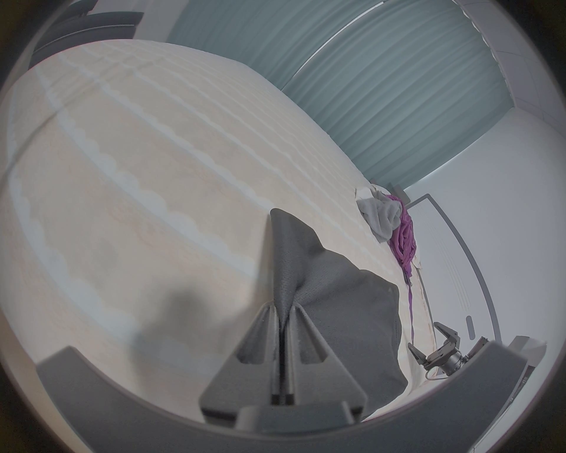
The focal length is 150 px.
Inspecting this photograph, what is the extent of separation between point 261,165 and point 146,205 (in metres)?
0.152

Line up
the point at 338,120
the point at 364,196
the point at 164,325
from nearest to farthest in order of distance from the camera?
the point at 164,325 < the point at 364,196 < the point at 338,120

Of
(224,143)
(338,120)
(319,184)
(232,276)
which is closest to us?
(232,276)

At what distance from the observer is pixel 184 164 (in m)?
0.121

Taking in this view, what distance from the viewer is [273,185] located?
19.8cm

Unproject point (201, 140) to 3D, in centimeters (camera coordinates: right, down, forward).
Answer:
(-9.4, -10.0, 14.9)

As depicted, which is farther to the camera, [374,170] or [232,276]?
[374,170]

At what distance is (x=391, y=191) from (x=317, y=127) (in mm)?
1245

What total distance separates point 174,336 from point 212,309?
0.094 feet

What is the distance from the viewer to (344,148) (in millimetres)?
1413

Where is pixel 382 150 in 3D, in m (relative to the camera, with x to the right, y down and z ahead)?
(1.032, -0.792, 1.309)

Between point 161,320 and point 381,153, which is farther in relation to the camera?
point 381,153

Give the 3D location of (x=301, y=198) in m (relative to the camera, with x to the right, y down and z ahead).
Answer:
(0.029, -0.044, 0.232)

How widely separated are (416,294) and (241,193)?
92.8 cm

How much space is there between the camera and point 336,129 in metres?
1.295

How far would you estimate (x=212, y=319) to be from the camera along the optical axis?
8.2 centimetres

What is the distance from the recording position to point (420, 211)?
3.801 feet

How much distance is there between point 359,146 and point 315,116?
20.99 inches

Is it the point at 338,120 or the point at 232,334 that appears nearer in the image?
the point at 232,334

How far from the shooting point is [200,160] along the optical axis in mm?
135

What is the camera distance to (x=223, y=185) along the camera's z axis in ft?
0.464

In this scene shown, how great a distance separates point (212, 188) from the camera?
131 mm

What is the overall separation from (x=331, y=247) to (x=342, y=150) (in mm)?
1565
